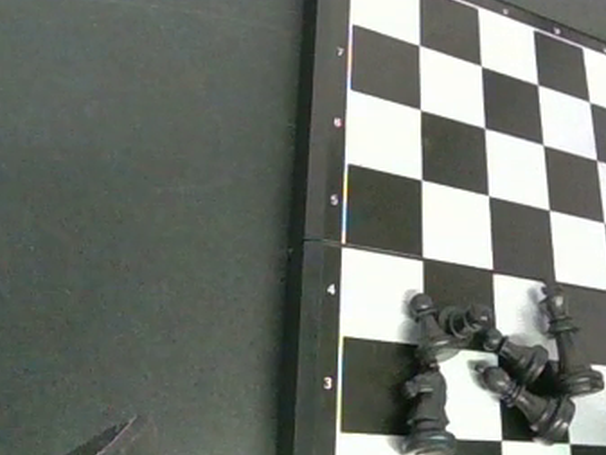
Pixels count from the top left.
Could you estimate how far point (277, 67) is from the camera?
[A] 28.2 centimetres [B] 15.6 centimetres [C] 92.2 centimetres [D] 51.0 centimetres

A

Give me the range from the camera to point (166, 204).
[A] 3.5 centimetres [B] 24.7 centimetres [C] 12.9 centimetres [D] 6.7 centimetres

B

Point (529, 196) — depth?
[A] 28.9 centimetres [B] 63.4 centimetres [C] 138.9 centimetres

A

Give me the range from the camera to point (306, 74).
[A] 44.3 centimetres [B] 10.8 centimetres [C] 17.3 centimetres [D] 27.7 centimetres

D

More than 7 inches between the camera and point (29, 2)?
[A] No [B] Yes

B

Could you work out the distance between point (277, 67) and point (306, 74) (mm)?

13 millimetres

